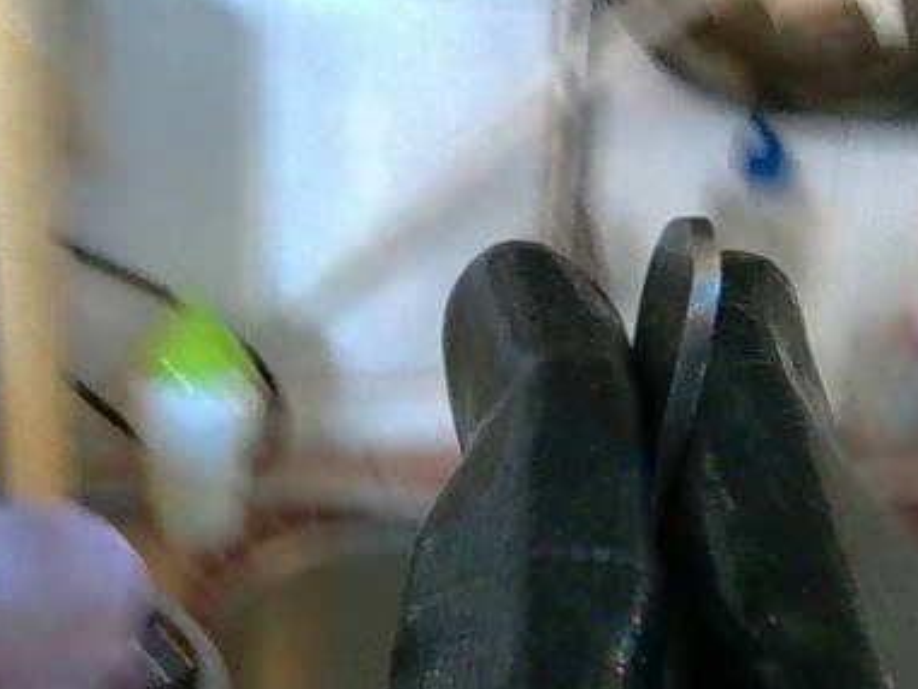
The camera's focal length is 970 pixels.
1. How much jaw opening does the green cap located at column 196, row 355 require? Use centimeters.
That'd be about 4.1 cm.
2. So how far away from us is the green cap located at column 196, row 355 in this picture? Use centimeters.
Estimated at 44.2 cm.
